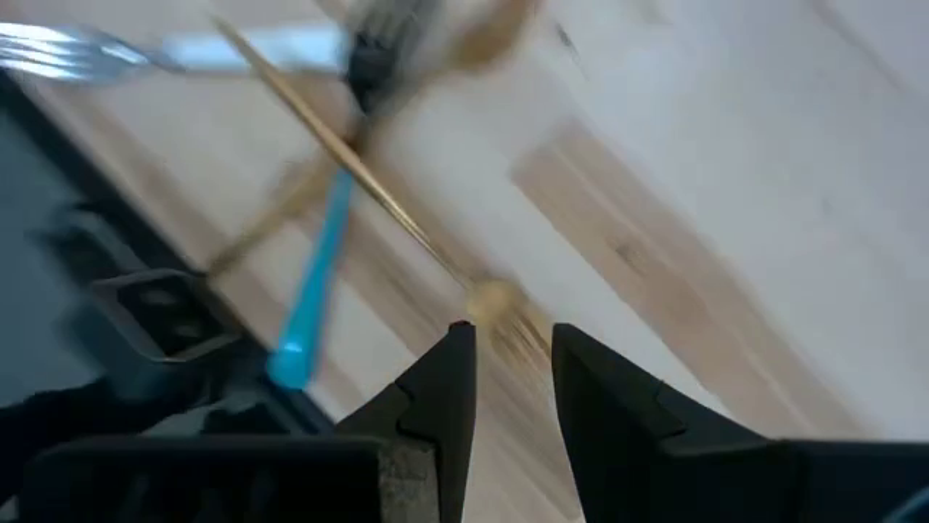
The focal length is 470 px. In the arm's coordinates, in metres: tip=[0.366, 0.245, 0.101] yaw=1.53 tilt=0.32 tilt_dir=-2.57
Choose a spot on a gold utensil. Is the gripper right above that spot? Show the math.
Gold utensil: pixel (494, 302)
Going straight down, the gripper lands at: (541, 285)
Offset right in the image ≈ -0.020 m
Offset up in the image ≈ -0.008 m
Image right, in the arm's axes = (cos(yaw), sin(yaw)) = (cos(1.53), sin(1.53)) = (0.041, 0.999)
Image up, in the arm's axes = (-sin(yaw), cos(yaw)) = (-0.999, 0.041)
Move = offset right × image right + offset up × image up = -0.020 × (0.041, 0.999) + (-0.008) × (-0.999, 0.041) = (0.007, -0.020) m
Target = tip + move = (0.366, 0.245) + (0.007, -0.020) = (0.373, 0.225) m
Distance to move = √(0.007² + (-0.020)²) = 0.021 m
Lined up (within 0.02 m)? 0.021 ≥ 0.02, so no
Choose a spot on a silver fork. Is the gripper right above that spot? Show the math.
Silver fork: pixel (87, 54)
Going straight down, the gripper lands at: (541, 285)
Offset right in the image ≈ -0.212 m
Offset up in the image ≈ 0.105 m
Image right, in the arm's axes = (cos(yaw), sin(yaw)) = (cos(1.53), sin(1.53)) = (0.041, 0.999)
Image up, in the arm's axes = (-sin(yaw), cos(yaw)) = (-0.999, 0.041)
Move = offset right × image right + offset up × image up = -0.212 × (0.041, 0.999) + 0.105 × (-0.999, 0.041) = (-0.114, -0.207) m
Target = tip + move = (0.366, 0.245) + (-0.114, -0.207) = (0.252, 0.038) m
Distance to move = √((-0.114)² + (-0.207)²) = 0.236 m
Lined up (within 0.02 m)? 0.236 ≥ 0.02, so no
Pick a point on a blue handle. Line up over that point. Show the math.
Blue handle: pixel (314, 291)
Going straight down, the gripper lands at: (541, 285)
Offset right in the image ≈ -0.101 m
Offset up in the image ≈ -0.004 m
Image right, in the arm's axes = (cos(yaw), sin(yaw)) = (cos(1.53), sin(1.53)) = (0.041, 0.999)
Image up, in the arm's axes = (-sin(yaw), cos(yaw)) = (-0.999, 0.041)
Move = offset right × image right + offset up × image up = -0.101 × (0.041, 0.999) + (-0.004) × (-0.999, 0.041) = (0.000, -0.101) m
Target = tip + move = (0.366, 0.245) + (0.000, -0.101) = (0.366, 0.144) m
Distance to move = √(0.000² + (-0.101)²) = 0.101 m
Lined up before moving (within 0.02 m)? 0.101 ≥ 0.02, so no
